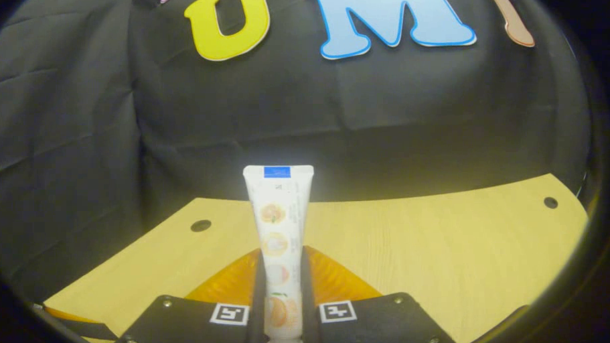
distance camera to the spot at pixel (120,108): 59 cm
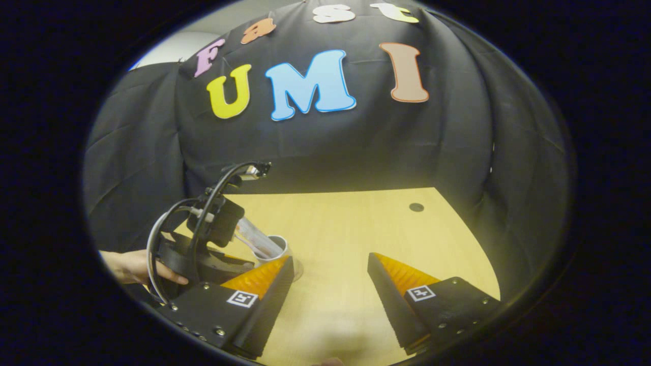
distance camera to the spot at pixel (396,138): 52 cm
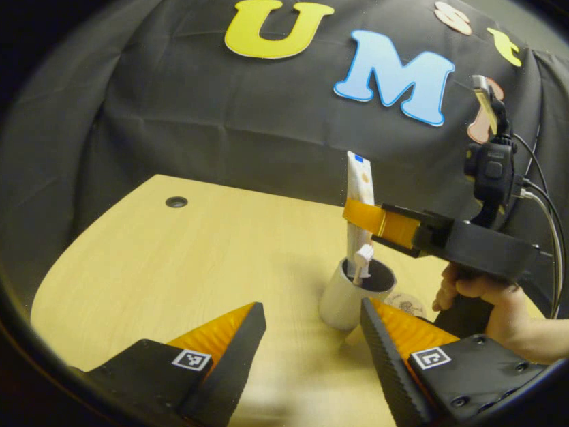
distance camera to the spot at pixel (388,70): 47 cm
